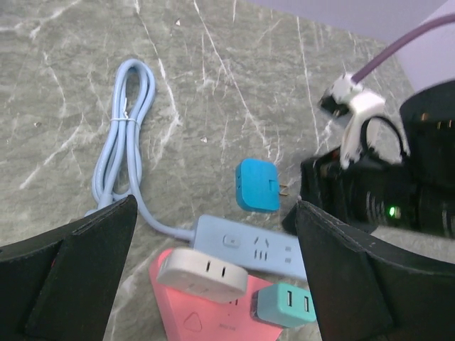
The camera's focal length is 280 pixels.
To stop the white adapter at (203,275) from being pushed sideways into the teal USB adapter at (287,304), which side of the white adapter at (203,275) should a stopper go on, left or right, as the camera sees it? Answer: right
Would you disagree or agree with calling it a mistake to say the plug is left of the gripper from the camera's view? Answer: agree
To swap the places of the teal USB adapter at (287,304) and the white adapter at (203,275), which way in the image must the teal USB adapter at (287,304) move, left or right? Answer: left
